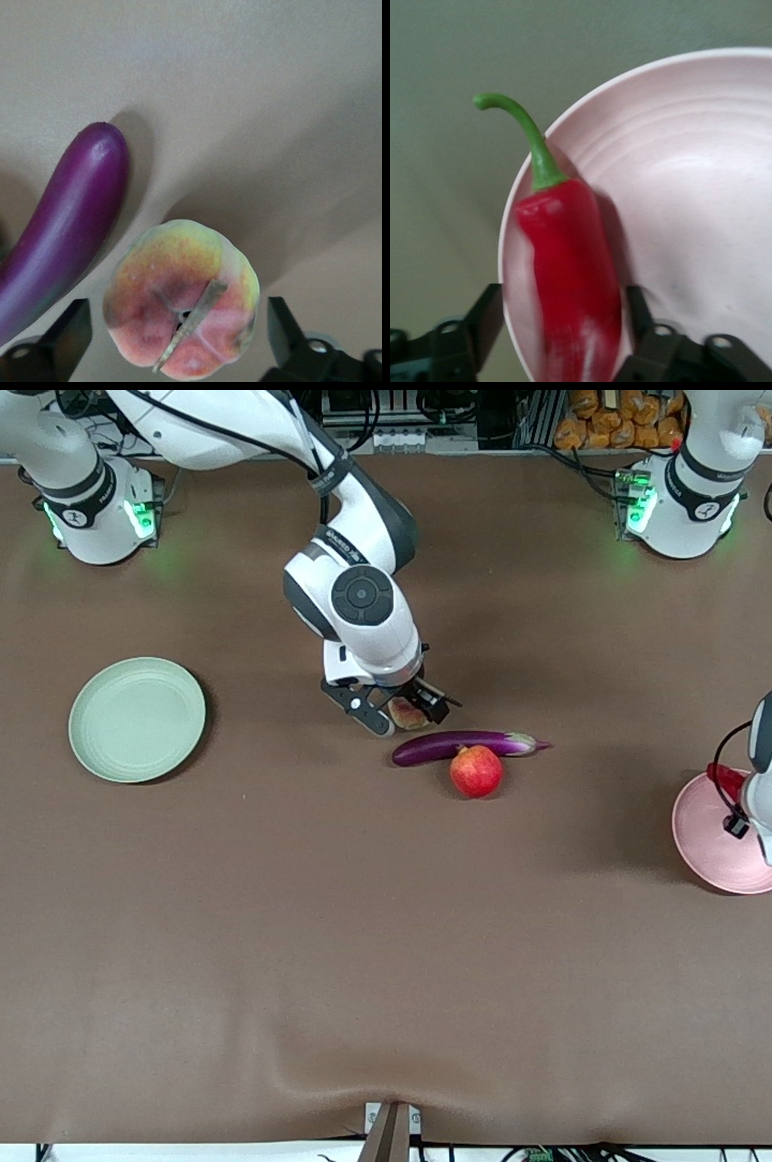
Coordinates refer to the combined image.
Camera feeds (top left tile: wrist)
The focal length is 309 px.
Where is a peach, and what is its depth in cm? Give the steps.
Location: (182, 307)
Edge pixels: (115, 272), (252, 330)
Span in pixels = sqrt((252 - 115)^2 + (330 - 272)^2) = 149 px
Actual span: about 6.7 cm
Depth = focal length * actual span / span in pixels = 309 * 6.7 / 149 = 13.9 cm
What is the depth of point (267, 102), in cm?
16.5
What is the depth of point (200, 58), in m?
0.160
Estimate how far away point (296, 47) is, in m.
0.157
